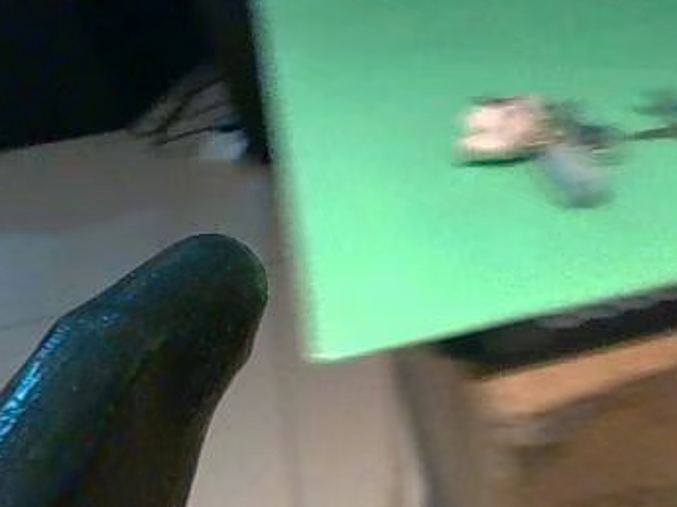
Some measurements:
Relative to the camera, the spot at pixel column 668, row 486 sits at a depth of 37.4 cm.
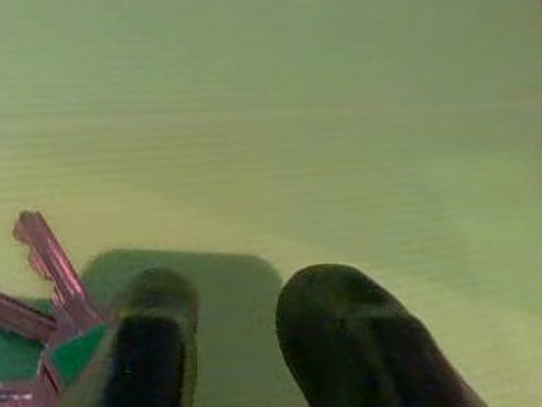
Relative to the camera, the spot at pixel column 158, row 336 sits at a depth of 7.4 cm.
